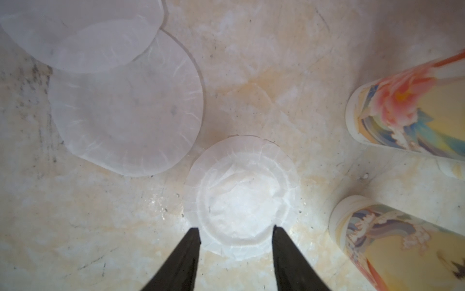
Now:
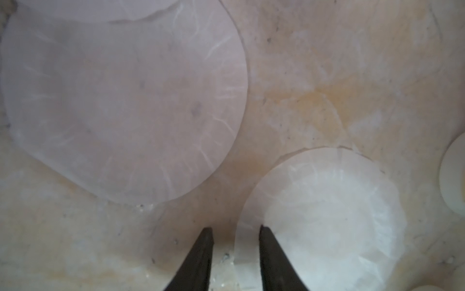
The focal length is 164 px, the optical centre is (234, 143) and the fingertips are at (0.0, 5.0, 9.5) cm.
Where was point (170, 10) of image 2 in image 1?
[145, 52]
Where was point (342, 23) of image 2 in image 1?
[258, 34]
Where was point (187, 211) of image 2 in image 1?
[181, 174]
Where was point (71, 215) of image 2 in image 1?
[110, 190]
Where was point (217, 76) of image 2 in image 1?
[182, 87]
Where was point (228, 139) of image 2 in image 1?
[197, 124]
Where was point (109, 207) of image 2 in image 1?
[132, 181]
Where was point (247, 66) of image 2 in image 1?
[200, 76]
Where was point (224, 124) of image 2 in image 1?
[193, 115]
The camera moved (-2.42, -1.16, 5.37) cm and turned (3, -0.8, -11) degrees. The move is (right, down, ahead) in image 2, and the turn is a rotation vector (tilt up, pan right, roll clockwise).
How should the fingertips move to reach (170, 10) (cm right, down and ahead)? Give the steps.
In image 1: (145, 52)
Lens distortion: small
Corrected for the turn = (145, 52) rotated by (-3, 0.8, 11) degrees = (168, 49)
Shift in y = 49 - 10 = 39 px
Pixels from centre = 49 - 143 = -94 px
Depth = (focal length * move down - pixels from centre * move ahead) / shift = (164 * (-1.16) - (-94) * 5.37) / 39 = (-190.24 - (-504.78)) / 39 = 314.54 / 39 = 8.1 cm
Right of the camera: about -3.2 cm
Down from the camera: about -6.2 cm
From the fingertips = (right, down, depth) - fingertips = (-3.2, -6.2, 8.1) - (0.0, 5.0, 9.5) = (-3.2, -11.2, -1.4) cm
Would the fingertips close on that exact spot? no
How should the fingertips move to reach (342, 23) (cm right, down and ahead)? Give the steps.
In image 1: (258, 34)
Lens distortion: small
Corrected for the turn = (258, 34) rotated by (-3, 0.8, 11) degrees = (279, 52)
Shift in x = 279 - 342 = -63 px
Pixels from centre = 279 - 234 = 45 px
Depth = (focal length * move right - pixels from centre * move ahead) / shift = (164 * (-2.42) - 45 * 5.37) / (-63) = (-396.88 - 241.65) / (-63) = -638.53 / (-63) = 10.1 cm
Right of the camera: about 6.6 cm
Down from the camera: about -7.0 cm
From the fingertips = (right, down, depth) - fingertips = (6.6, -7.0, 10.1) - (0.0, 5.0, 9.5) = (6.6, -12.0, 0.6) cm
Would the fingertips close on that exact spot? no
